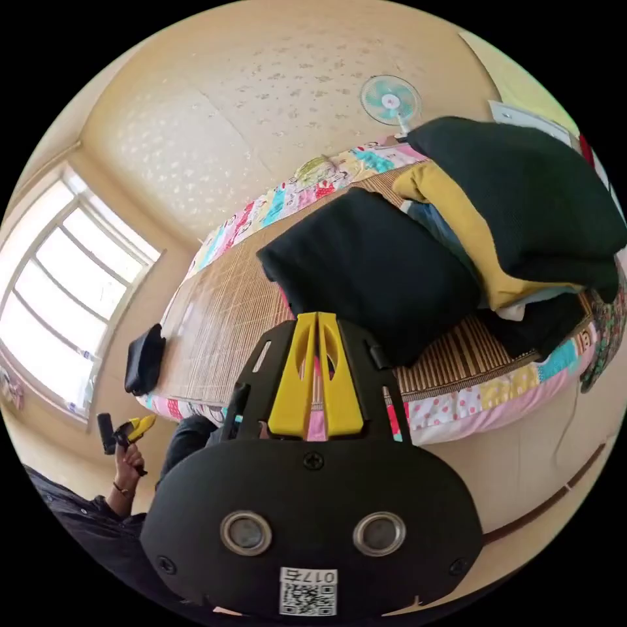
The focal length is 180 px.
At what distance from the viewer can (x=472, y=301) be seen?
13.8cm

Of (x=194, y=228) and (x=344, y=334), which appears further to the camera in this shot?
(x=194, y=228)

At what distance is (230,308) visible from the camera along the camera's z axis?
54.8cm

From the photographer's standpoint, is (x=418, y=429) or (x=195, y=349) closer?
(x=418, y=429)

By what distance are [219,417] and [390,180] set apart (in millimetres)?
882

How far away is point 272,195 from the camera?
1.098 meters

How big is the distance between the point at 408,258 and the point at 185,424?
1.789 feet

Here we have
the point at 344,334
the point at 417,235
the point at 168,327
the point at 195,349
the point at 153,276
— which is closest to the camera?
the point at 344,334

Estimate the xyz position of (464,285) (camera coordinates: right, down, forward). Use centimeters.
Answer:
(14.0, -3.3, 13.2)

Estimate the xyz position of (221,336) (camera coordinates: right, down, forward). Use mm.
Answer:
(-266, 45, 494)

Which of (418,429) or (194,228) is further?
(194,228)

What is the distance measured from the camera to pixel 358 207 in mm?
220

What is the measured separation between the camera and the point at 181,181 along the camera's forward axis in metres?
1.060

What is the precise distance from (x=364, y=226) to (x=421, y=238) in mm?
74

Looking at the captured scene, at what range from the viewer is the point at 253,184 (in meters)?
1.175

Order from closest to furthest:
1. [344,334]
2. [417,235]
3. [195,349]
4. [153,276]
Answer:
[344,334], [417,235], [195,349], [153,276]

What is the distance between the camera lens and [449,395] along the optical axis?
18.8 cm

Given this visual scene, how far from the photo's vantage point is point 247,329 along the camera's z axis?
44.7 cm

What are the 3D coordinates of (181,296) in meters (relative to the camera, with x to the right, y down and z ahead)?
(-0.843, -0.160, 0.988)

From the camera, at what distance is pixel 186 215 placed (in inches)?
53.01

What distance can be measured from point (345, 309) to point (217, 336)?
18.14 inches

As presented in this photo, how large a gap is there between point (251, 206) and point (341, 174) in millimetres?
803

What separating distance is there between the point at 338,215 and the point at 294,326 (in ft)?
0.663
